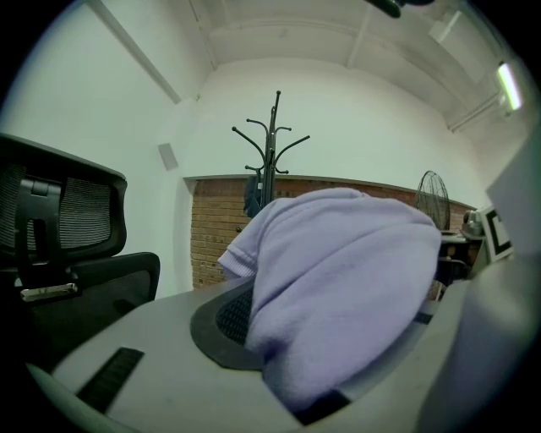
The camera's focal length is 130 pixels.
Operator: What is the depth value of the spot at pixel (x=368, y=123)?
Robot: roughly 84.0 cm
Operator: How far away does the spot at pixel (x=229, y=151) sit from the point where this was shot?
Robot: roughly 88.5 cm
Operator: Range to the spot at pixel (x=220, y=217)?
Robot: roughly 102.1 cm
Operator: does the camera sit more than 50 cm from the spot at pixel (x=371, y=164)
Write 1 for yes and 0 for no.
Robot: 1
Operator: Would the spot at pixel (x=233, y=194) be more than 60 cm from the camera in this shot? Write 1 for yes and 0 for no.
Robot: 1
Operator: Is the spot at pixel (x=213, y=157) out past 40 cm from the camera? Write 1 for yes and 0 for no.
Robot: 1
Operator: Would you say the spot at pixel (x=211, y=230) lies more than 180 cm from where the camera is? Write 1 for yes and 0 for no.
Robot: 0
